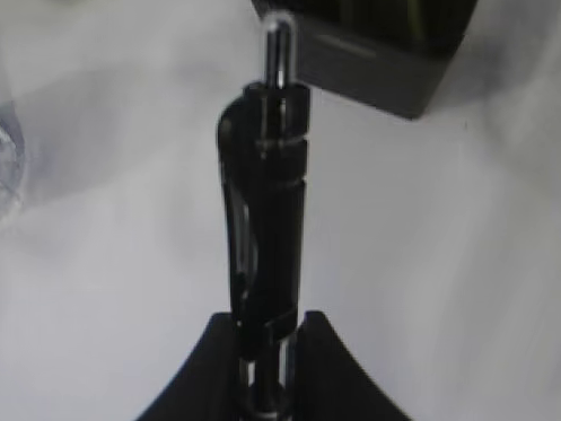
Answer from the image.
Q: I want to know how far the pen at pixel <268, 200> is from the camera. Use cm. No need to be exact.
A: 10 cm
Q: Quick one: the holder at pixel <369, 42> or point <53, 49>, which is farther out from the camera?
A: point <53, 49>
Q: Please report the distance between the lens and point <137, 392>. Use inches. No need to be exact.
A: 12 in
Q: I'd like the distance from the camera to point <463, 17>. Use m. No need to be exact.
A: 0.18 m
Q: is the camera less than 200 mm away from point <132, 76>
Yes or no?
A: no
